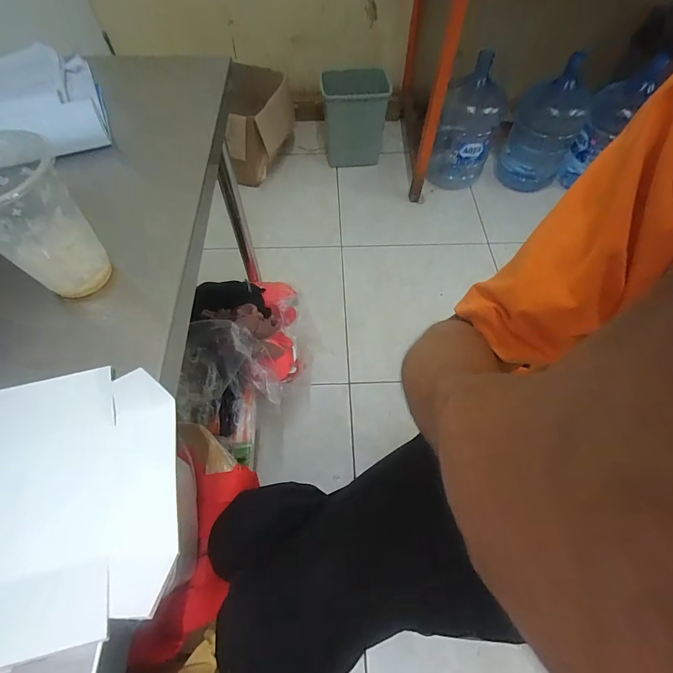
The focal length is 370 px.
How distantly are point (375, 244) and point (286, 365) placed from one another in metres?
0.90

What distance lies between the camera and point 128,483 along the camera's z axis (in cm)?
27.1

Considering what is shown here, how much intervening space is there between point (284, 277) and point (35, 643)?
152.6 cm

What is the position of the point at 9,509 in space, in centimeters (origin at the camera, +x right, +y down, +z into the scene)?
(-23.0, 12.2, 26.3)

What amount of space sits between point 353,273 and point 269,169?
747 mm

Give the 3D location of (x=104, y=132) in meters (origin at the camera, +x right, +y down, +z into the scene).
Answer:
(-0.302, -0.267, 0.487)

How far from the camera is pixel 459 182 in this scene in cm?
177.2

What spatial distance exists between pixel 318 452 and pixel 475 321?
2.890ft

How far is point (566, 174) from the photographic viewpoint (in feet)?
5.84

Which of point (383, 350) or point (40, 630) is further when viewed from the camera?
point (383, 350)

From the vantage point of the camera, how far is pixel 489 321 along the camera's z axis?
261 millimetres

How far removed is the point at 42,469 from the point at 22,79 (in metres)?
0.61

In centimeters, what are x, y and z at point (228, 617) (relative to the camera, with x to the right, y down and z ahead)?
(-10.2, 26.6, 35.3)

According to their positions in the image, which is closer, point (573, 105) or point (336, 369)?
point (336, 369)

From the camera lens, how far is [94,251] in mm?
359

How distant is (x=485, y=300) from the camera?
26.7cm

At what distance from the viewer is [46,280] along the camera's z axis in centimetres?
34.8

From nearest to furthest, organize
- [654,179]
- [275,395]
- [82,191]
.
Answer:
1. [654,179]
2. [82,191]
3. [275,395]

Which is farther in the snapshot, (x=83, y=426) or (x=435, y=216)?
(x=435, y=216)

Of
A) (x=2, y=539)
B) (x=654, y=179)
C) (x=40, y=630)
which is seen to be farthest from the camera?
(x=2, y=539)

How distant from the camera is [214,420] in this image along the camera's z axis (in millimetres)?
769

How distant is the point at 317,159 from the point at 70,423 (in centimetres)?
202.8

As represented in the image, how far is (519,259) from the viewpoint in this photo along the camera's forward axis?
258 mm
